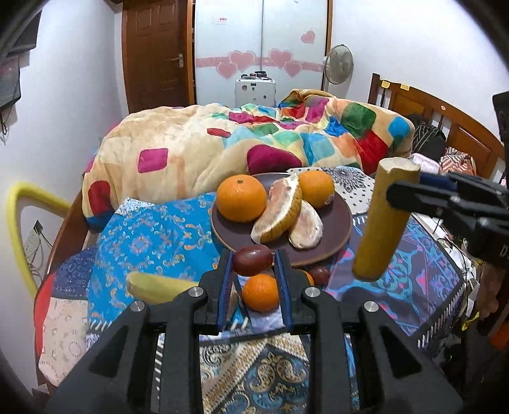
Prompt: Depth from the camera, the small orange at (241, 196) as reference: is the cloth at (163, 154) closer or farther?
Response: farther

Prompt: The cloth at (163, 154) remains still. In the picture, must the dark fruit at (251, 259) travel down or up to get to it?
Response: up

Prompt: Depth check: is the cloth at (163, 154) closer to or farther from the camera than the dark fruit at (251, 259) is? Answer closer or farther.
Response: farther

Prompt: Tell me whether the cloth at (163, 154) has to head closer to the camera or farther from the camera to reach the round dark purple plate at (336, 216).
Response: closer

